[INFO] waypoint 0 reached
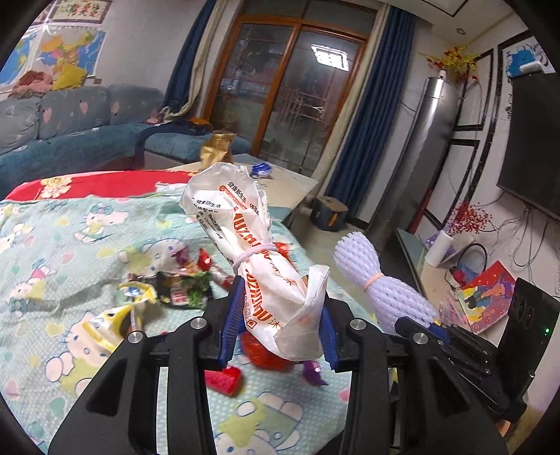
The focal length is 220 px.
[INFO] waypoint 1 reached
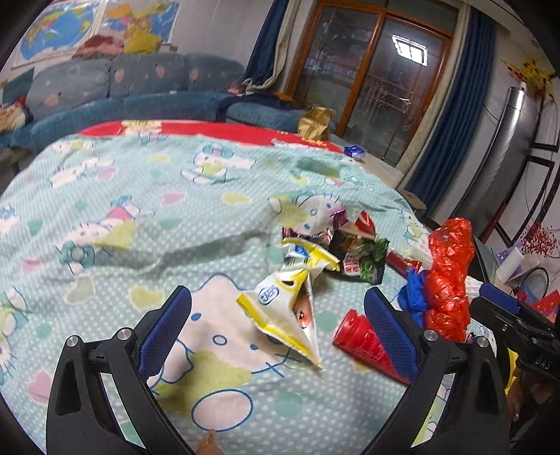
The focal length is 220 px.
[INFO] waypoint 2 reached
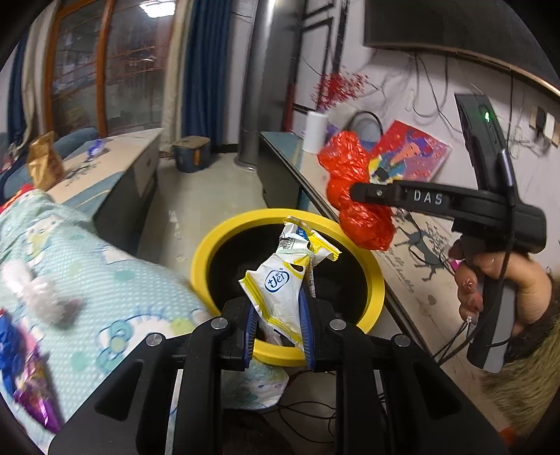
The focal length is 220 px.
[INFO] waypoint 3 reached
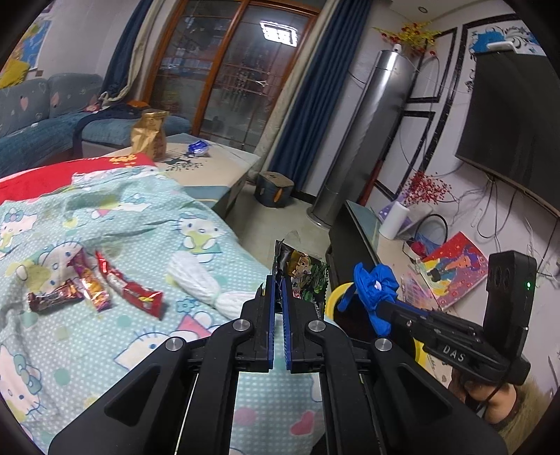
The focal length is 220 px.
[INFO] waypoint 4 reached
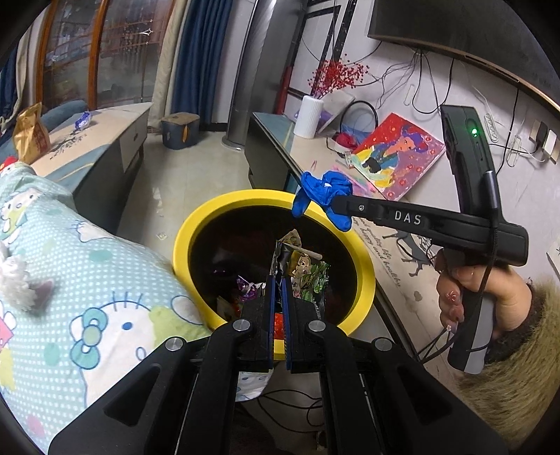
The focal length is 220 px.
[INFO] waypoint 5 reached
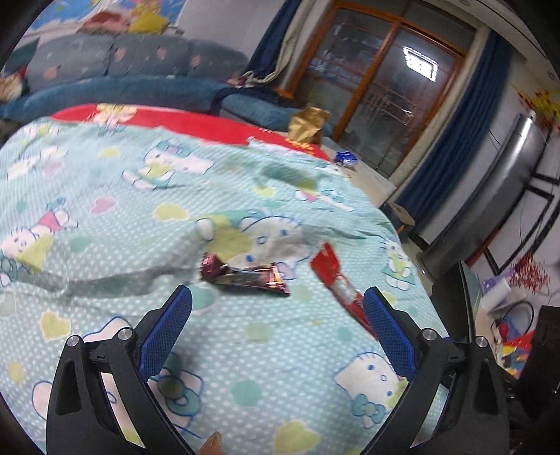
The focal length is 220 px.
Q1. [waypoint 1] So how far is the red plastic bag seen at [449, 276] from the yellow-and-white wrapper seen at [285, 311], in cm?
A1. 17.7 cm.

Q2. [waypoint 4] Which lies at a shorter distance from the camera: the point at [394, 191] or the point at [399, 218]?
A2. The point at [399, 218].

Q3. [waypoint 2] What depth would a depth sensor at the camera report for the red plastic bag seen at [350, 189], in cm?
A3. 19.6 cm.

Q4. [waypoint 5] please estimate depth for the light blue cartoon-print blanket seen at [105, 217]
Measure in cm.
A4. 15.3 cm.

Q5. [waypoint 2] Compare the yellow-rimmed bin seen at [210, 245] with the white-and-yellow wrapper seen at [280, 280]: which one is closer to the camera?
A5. The white-and-yellow wrapper.

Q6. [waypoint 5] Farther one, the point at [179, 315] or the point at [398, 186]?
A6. The point at [398, 186].

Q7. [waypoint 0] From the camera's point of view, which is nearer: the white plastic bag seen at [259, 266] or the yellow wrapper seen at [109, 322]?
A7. The white plastic bag.

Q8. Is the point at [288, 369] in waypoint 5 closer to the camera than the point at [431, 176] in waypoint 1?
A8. Yep.

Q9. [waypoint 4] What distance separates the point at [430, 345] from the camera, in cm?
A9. 28.3 cm.

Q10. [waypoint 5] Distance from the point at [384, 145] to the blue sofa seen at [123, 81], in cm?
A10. 262.2 cm.

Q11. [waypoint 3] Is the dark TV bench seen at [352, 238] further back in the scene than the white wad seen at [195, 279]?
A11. Yep.

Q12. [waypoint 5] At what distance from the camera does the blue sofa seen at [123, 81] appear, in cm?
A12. 106.2 cm.

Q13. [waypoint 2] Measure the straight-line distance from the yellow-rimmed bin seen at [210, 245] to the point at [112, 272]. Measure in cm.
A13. 15.5 cm.

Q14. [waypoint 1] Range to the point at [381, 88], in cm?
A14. 183.2 cm.

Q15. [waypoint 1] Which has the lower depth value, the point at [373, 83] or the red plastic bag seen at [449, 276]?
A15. The red plastic bag seen at [449, 276].

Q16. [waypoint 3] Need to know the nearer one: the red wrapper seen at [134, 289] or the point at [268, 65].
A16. The red wrapper seen at [134, 289].

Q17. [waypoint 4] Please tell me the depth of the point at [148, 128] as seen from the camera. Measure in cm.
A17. 153.2 cm.

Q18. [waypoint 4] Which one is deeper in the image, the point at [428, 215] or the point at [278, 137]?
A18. The point at [278, 137].

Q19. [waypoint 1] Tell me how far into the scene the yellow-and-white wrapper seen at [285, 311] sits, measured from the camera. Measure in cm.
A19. 12.4 cm.

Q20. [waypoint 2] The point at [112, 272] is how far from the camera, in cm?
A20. 16.4 cm.

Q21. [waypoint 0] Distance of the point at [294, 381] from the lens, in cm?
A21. 20.1 cm.

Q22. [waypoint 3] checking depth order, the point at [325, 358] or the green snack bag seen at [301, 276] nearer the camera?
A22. The point at [325, 358].

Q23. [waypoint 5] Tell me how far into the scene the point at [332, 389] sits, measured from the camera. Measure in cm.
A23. 13.0 cm.

